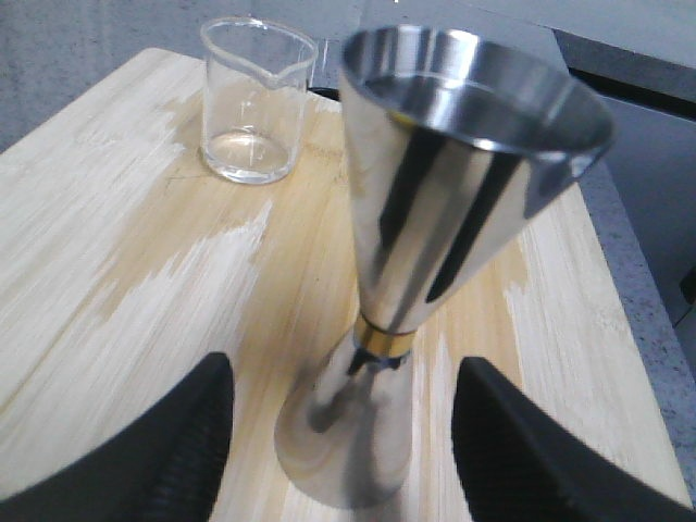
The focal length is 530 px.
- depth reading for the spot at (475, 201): 8 centimetres.
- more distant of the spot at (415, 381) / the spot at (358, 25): The spot at (358, 25).
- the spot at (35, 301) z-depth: 17 centimetres.
